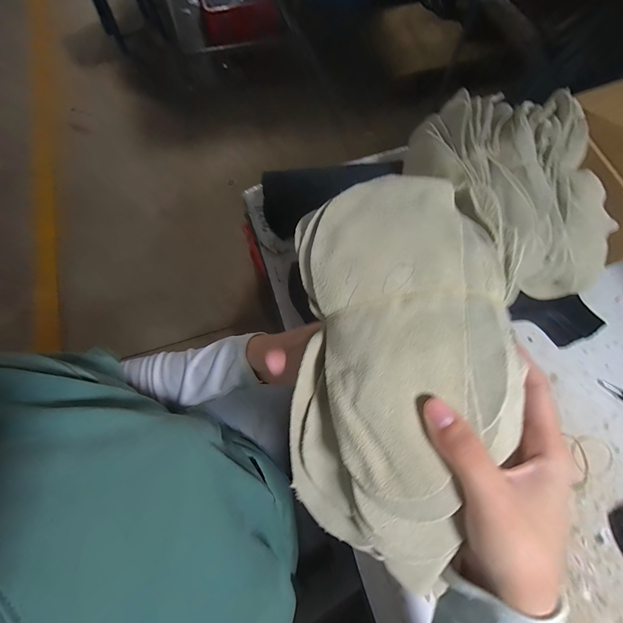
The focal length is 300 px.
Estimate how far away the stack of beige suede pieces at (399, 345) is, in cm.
19.4
